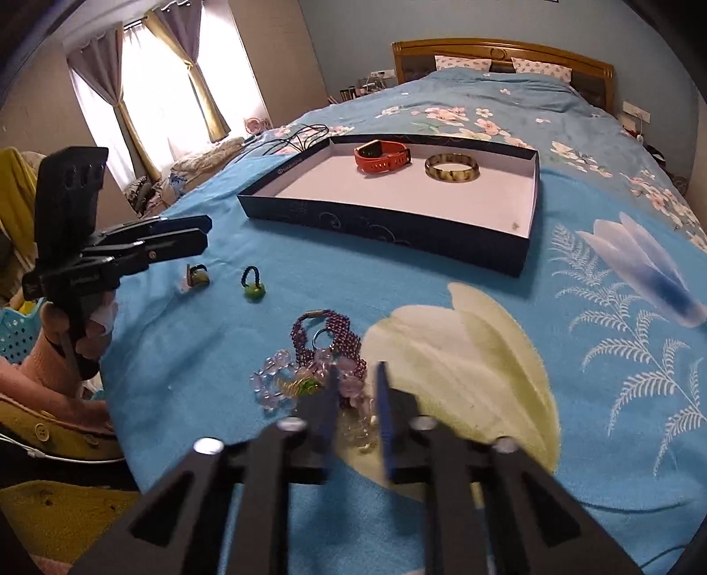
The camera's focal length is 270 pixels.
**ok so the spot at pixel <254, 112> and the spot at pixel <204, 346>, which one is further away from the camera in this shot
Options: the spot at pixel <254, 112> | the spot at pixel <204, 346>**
the spot at pixel <254, 112>

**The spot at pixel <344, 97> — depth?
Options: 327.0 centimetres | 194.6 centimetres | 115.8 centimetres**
194.6 centimetres

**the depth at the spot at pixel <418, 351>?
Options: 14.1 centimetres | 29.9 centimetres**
14.1 centimetres

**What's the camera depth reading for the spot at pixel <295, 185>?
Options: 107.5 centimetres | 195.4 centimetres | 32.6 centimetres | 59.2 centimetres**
32.6 centimetres

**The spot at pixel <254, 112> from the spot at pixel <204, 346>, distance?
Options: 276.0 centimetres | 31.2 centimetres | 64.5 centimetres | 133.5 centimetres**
276.0 centimetres

